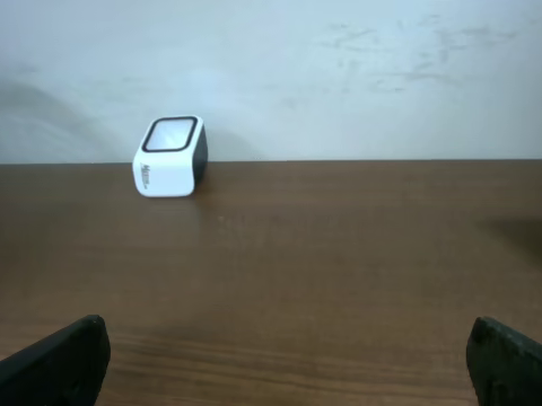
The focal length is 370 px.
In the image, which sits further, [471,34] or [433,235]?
[471,34]

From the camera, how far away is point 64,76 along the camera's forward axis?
2.087 feet

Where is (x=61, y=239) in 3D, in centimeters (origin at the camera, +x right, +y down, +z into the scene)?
(-27.0, 4.7, 48.1)

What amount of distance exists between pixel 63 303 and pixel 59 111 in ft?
1.431

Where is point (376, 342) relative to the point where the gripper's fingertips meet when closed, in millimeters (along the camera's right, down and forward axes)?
(85, 81, 206)

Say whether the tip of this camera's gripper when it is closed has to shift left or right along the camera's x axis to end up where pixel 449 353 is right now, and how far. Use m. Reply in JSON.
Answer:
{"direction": "right", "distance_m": 0.139}

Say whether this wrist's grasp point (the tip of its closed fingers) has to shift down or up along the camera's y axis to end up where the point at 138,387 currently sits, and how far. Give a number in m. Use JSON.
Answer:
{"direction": "down", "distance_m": 0.107}

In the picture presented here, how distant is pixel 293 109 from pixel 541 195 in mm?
382

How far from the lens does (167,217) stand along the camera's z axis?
0.510 m

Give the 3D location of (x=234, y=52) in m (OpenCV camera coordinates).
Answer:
(-0.057, -0.237, 0.575)

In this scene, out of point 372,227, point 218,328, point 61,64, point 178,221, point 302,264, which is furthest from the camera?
point 61,64

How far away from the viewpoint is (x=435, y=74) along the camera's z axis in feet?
1.791

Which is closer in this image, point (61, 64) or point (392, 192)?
point (392, 192)

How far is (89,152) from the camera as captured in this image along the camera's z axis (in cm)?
70.4

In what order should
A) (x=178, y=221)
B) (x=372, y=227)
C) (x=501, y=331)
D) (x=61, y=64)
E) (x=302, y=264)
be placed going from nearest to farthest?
1. (x=501, y=331)
2. (x=302, y=264)
3. (x=372, y=227)
4. (x=178, y=221)
5. (x=61, y=64)

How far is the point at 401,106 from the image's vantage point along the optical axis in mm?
577

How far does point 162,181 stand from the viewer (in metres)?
0.545

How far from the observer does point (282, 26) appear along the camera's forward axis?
1.791 ft

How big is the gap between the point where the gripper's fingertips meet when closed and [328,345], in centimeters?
22.8

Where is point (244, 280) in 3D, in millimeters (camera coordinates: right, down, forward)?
(-27, 80, 381)

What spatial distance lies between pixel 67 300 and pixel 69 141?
42.3cm

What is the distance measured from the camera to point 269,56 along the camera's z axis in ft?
1.872

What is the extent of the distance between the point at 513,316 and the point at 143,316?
13.12 inches

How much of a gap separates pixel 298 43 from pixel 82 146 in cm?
44.3

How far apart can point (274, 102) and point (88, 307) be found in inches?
15.98

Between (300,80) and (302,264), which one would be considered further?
(300,80)

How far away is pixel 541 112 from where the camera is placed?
54.8 centimetres
